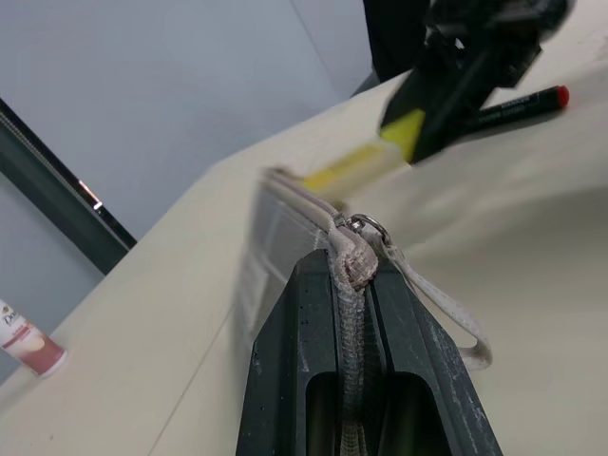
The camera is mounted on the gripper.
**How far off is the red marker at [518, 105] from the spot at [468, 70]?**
7.0 in

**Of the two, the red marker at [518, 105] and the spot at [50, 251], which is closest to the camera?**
the red marker at [518, 105]

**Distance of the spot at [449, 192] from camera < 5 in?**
no

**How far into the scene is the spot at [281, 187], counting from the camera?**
5.5 in

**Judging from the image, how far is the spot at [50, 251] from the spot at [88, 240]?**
3.1 in

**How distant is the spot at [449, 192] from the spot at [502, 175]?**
1.5 in

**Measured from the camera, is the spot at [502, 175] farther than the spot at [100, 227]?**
no

